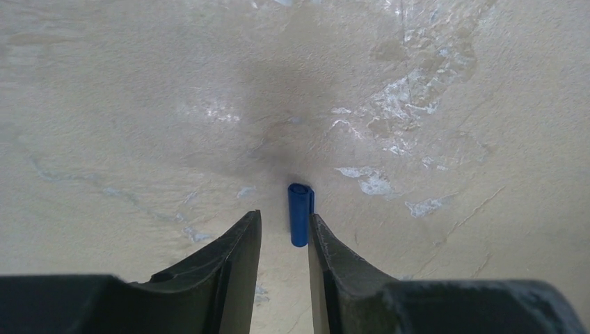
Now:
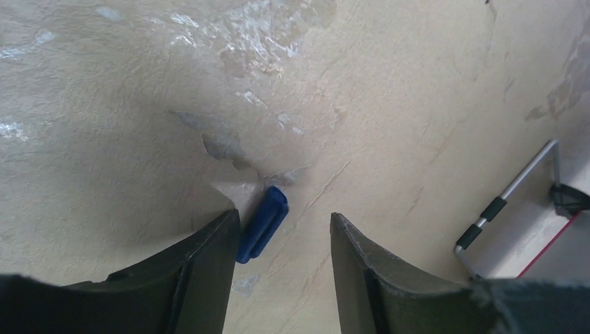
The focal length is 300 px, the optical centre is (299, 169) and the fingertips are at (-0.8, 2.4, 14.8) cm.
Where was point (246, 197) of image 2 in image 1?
[397, 220]
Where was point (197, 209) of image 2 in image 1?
[359, 227]
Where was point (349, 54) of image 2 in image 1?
[496, 95]
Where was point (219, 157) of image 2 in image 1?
[373, 193]
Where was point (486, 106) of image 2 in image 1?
out of view
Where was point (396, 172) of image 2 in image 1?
[576, 192]
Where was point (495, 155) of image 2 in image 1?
out of view
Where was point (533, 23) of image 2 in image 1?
out of view
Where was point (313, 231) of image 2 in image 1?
[465, 245]
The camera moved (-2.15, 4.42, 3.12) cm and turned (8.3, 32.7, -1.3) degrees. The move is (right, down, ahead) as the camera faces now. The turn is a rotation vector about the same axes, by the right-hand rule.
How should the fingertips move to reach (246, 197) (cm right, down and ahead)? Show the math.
In image 1: (397, 220)
Lens distortion: small
Corrected for the turn = (397, 220) rotated by (-8.3, -32.7, 1.3) degrees = (219, 266)
Shift in y = 266 - 197 = 69 px
Pixels from centre = 266 - 169 = 97 px
Depth = (focal length * move down - pixels from centre * move ahead) / shift = (300 * 4.42 - 97 * 3.12) / 69 = (1326 - 302.64) / 69 = 1023.36 / 69 = 14.8 cm
Right of the camera = (x - centre x) * depth / focal length = (246 - 299) * 14.8 / 300 = -2.6 cm
Down from the camera = (y - centre y) * depth / focal length = (197 - 169) * 14.8 / 300 = 1.4 cm
From the fingertips = (right, down, depth) - fingertips = (-2.6, 1.4, 14.8) - (-0.8, 2.4, 14.8) = (-1.8, -1.0, 0.0) cm
Between the fingers? maybe
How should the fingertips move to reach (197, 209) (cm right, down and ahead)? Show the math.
In image 1: (359, 227)
Lens distortion: small
Corrected for the turn = (359, 227) rotated by (-8.3, -32.7, 1.3) degrees = (178, 279)
Shift in y = 279 - 209 = 70 px
Pixels from centre = 279 - 169 = 110 px
Depth = (focal length * move down - pixels from centre * move ahead) / shift = (300 * 4.42 - 110 * 3.12) / 70 = (1326 - 343.2) / 70 = 982.8 / 70 = 14.0 cm
Right of the camera = (x - centre x) * depth / focal length = (197 - 299) * 14.0 / 300 = -4.8 cm
Down from the camera = (y - centre y) * depth / focal length = (209 - 169) * 14.0 / 300 = 1.9 cm
From the fingertips = (right, down, depth) - fingertips = (-4.8, 1.9, 14.0) - (-0.8, 2.4, 14.8) = (-4.0, -0.5, -0.8) cm
Between the fingers? maybe
